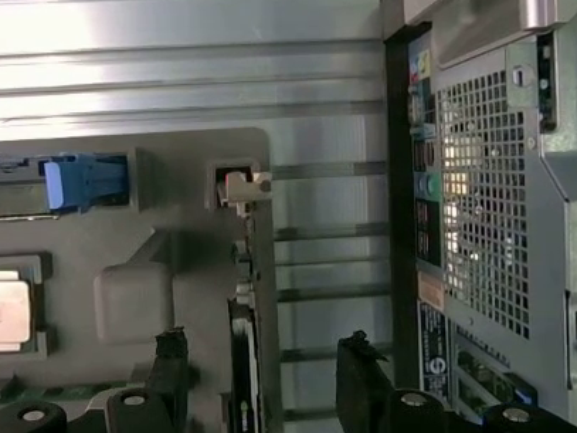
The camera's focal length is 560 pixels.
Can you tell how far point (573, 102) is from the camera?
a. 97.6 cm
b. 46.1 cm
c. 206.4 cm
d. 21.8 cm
d.
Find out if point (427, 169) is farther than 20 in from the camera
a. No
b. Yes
a.
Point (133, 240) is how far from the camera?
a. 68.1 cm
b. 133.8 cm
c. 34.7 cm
c.
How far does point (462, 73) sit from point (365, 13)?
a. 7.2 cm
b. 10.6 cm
b.
